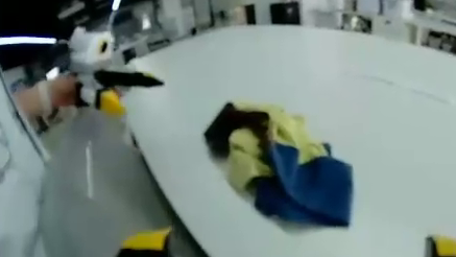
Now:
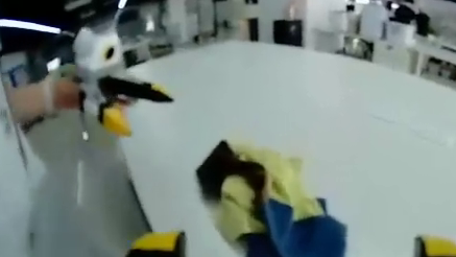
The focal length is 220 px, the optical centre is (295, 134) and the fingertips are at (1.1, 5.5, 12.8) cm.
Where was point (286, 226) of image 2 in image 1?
[293, 167]
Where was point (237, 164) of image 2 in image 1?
[242, 117]
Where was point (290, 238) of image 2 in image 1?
[297, 178]
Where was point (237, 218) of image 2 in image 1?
[244, 164]
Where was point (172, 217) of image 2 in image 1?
[182, 179]
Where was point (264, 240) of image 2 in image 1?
[272, 183]
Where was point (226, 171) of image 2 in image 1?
[233, 127]
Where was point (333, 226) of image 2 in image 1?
[338, 166]
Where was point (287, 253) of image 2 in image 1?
[295, 192]
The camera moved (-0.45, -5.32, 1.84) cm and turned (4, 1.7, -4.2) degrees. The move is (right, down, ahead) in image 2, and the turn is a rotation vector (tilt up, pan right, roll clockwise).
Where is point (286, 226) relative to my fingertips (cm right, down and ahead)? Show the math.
In image 1: (293, 167)
Lens distortion: too large to triangulate
Estimated depth ~ 25.4 cm
Right of the camera ~ -1.1 cm
Down from the camera ~ 11.4 cm
Offset = (right, down, depth) - fingertips = (-1.1, 11.4, 25.4) - (1.1, 5.5, 12.8) = (-2.2, 5.9, 12.6) cm
Would the fingertips close on that exact spot? no
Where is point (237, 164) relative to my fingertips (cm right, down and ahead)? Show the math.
In image 1: (242, 117)
Lens distortion: small
Corrected for the turn = (242, 117) rotated by (-4, -1.7, 4.2) degrees = (236, 128)
Disparity in y = 128 - 164 = -36 px
Pixels from centre = 128 - 134 = -6 px
Depth = (focal length * move down - pixels from centre * move ahead) / disparity = (220 * (-5.32) - (-6) * 1.84) / (-36) = (-1170.4 - (-11.04)) / (-36) = -1159.36 / (-36) = 32.2 cm
Right of the camera ~ -8.8 cm
Down from the camera ~ 4.6 cm
Offset = (right, down, depth) - fingertips = (-8.8, 4.6, 32.2) - (1.1, 5.5, 12.8) = (-9.9, -0.9, 19.4) cm
Would the fingertips close on that exact spot? no
